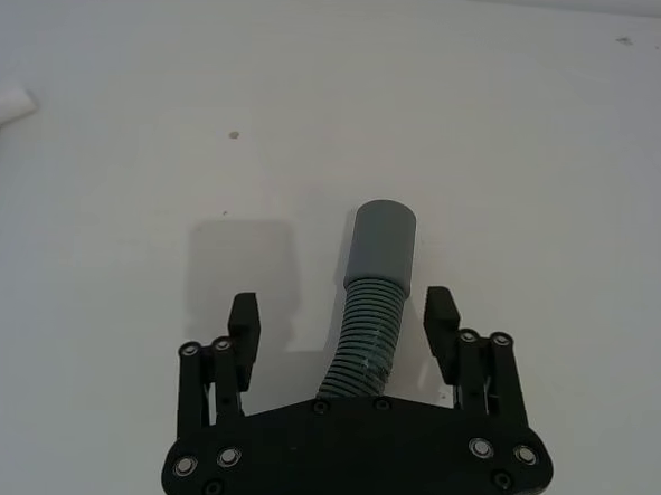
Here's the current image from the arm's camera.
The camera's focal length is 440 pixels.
**depth from camera for the spot at (194, 355)
Report lengths in inches.**
roughly 5.8in

**How far off is the spot at (326, 240) from the spot at (151, 384)? Report lengths in inches.**
roughly 4.1in

**Guess how far the spot at (58, 20) is from the lens. Report lengths in inches.**
roughly 12.1in

**What's the z-distance of the spot at (186, 462) from the camera? Report lengths in inches.**
roughly 4.1in

**Calculate the distance from the spot at (225, 388) to the spot at (194, 355). Report lengths in inches.**
roughly 0.7in

**How far does the spot at (225, 388) lie from the point of view of this shot? Report lengths in inches.**
roughly 5.4in

